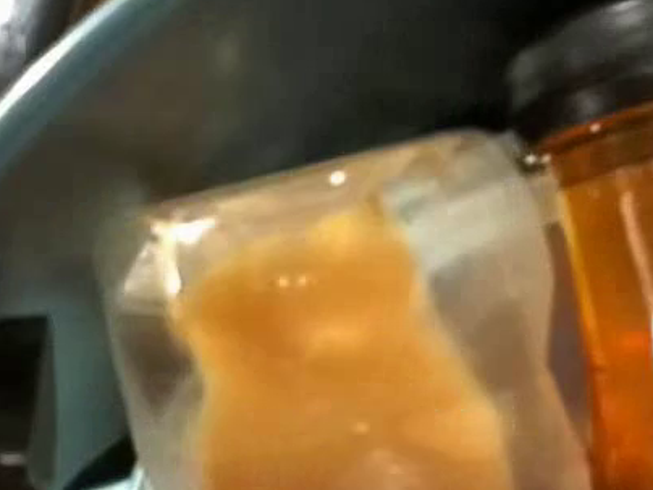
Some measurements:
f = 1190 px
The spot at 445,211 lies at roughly 18.5 cm from the camera.
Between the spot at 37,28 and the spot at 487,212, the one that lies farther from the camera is the spot at 37,28.
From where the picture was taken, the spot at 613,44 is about 18.7 cm away.
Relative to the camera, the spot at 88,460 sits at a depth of 20.7 cm.
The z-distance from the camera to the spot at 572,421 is 18.5 cm.
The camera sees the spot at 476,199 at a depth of 18.8 cm.
